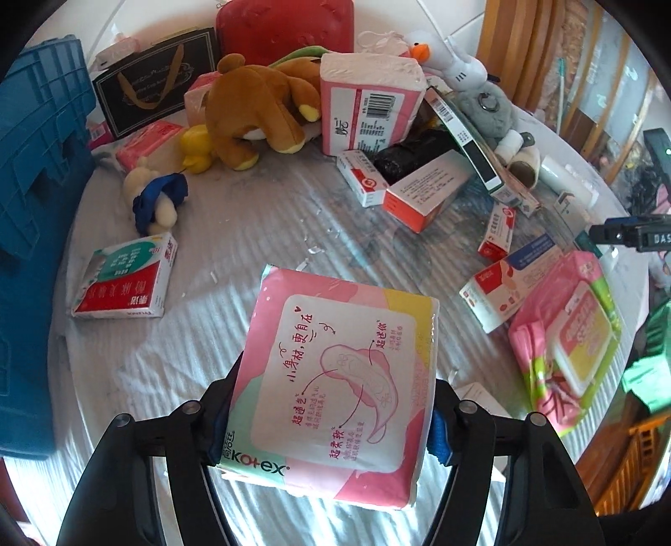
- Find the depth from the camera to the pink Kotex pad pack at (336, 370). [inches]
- 3.0 in.
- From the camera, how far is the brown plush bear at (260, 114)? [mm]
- 181 mm or so.
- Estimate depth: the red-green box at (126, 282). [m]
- It's roughly 0.158 m from the lens.
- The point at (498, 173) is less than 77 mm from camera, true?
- no
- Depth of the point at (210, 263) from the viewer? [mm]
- I'd say 189 mm.
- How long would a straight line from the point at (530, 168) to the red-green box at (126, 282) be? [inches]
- Roughly 17.4 in in a straight line.
